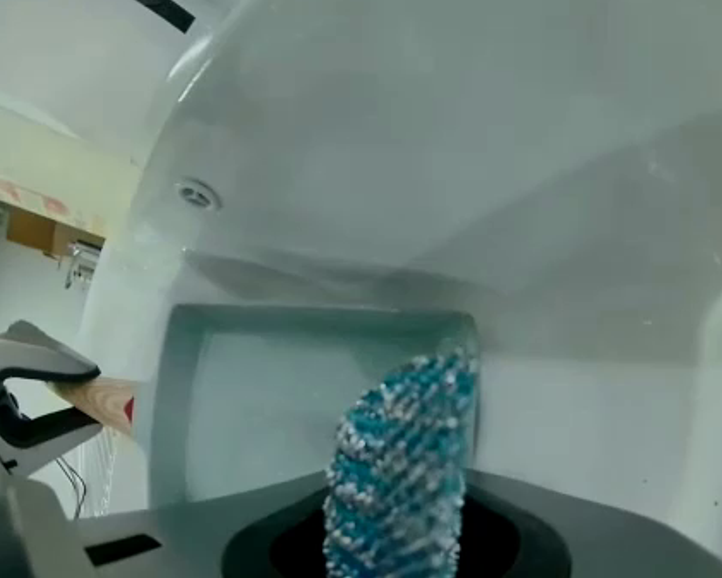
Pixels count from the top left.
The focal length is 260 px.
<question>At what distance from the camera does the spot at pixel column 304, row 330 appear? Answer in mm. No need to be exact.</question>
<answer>167 mm</answer>
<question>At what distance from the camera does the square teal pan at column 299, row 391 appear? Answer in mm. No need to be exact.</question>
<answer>155 mm</answer>
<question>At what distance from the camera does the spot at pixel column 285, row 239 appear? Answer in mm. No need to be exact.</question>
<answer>147 mm</answer>
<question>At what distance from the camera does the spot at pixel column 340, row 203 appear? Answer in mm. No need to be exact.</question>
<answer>106 mm</answer>
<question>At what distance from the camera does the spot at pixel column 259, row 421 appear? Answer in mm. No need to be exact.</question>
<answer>154 mm</answer>
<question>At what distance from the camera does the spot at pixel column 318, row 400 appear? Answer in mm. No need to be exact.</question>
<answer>150 mm</answer>
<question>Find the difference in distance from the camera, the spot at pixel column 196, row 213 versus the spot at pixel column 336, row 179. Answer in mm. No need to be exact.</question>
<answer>54 mm</answer>
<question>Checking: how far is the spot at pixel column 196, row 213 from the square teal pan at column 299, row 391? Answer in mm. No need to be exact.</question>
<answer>125 mm</answer>
